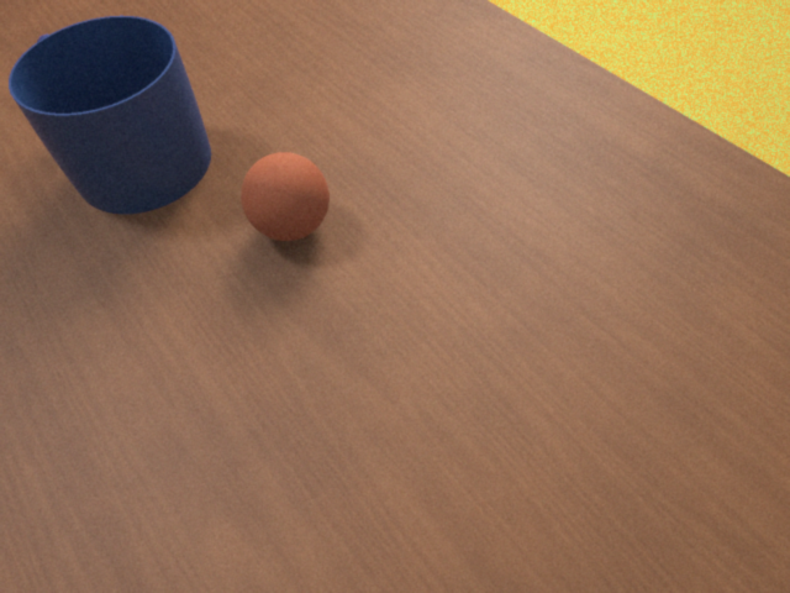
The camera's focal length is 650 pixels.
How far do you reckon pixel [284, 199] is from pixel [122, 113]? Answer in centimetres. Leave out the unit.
7.9
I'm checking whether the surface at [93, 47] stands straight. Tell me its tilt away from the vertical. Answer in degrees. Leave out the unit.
0
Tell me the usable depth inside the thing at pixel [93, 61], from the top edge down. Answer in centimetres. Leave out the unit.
5.7
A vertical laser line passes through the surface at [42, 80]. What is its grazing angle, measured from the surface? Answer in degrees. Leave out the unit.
0
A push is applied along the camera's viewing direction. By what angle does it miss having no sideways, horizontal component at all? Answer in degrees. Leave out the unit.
36
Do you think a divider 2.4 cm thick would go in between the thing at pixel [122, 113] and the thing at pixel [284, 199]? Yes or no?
yes
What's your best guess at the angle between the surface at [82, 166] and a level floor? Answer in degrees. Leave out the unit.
88
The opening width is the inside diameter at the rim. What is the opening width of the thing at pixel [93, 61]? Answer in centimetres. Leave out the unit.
7.3
